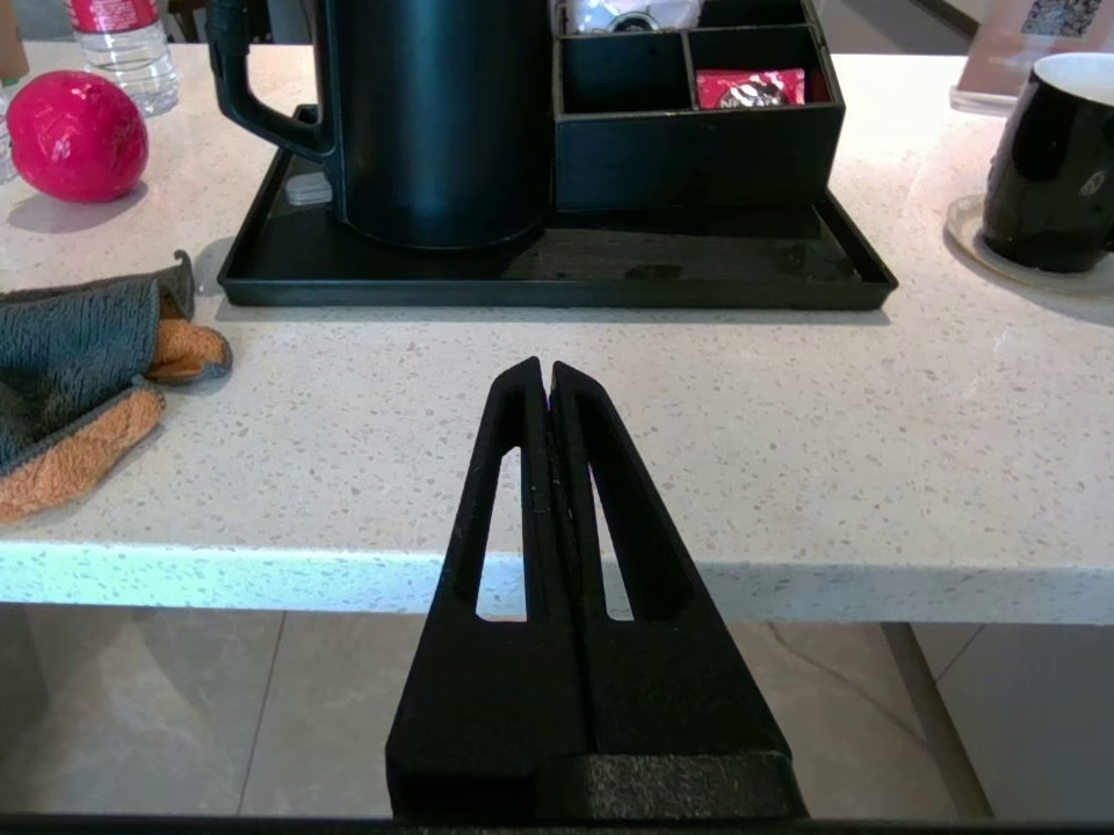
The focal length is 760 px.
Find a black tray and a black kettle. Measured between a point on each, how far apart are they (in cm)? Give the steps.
Black tray: pixel (782, 256), depth ≈ 44.3 cm
Black kettle: pixel (431, 135), depth ≈ 39.7 cm
Gap in the image plane ≈ 21.1 cm
Depth gap = 44.3 - 39.7 = 4.6 cm
Total distance = √(gap in the image plane² + depth gap²) = √(21.1² + 4.6²) = 21.6 cm
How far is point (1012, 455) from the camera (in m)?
0.332
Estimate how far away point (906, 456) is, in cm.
33.1
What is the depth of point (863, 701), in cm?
114.7
